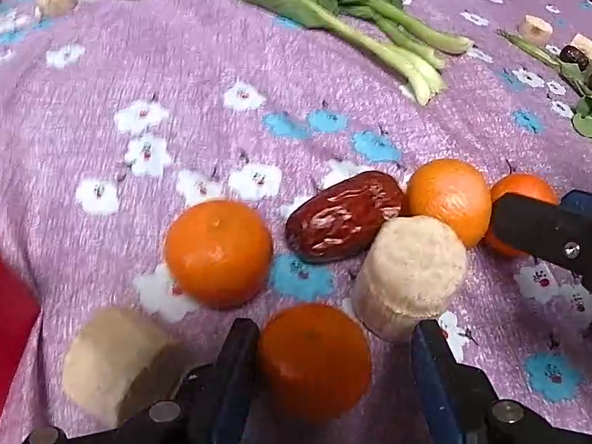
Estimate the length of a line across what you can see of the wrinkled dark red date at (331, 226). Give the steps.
Actual size: about 4.3 cm
Edge pixels: (290, 247), (402, 191)
Size in the image = sqrt((402 - 290)^2 + (247 - 191)^2) = 125 px
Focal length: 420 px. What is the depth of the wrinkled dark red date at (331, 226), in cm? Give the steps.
Distance = focal length * actual size / size in the image = 420 * 4.3 / 125 = 14.4 cm
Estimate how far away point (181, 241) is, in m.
0.118
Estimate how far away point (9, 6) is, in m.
0.240
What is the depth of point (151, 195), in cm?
15.3
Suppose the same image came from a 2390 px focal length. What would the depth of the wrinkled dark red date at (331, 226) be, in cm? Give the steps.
Distance = focal length * actual size / size in the image = 2390 * 4.3 / 125 = 82.2 cm
